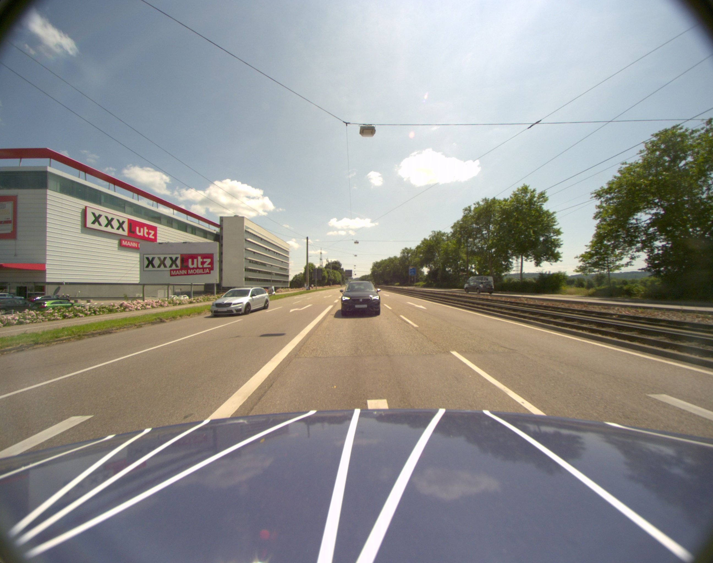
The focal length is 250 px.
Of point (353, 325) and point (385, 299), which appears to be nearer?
point (353, 325)

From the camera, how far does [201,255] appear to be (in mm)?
25421

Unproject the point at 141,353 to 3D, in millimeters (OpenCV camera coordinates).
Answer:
(-5598, 1784, 6475)

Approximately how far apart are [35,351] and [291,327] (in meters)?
6.79

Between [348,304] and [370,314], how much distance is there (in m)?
2.51

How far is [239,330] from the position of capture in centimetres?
928

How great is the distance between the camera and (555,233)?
124 ft

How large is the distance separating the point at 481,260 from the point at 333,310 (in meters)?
44.8

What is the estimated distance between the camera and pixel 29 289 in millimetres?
48926

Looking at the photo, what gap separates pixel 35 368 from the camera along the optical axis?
546 centimetres

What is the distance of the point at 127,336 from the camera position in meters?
8.78

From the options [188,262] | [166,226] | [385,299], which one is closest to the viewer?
[385,299]

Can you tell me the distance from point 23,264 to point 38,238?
6.46 m

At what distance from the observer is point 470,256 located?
50.1 metres

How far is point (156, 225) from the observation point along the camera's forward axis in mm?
70428

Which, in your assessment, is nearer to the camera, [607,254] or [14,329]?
[14,329]

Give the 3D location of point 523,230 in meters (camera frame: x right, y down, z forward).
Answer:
(25.35, -8.29, 38.42)

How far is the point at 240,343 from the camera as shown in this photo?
23.4ft

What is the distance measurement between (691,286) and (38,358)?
3721 centimetres

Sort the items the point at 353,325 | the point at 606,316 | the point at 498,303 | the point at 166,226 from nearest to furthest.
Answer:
the point at 353,325 < the point at 606,316 < the point at 498,303 < the point at 166,226

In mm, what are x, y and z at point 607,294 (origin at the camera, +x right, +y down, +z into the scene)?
(26068, 1104, 26125)

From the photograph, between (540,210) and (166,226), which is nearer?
(540,210)

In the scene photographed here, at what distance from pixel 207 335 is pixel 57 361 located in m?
3.26
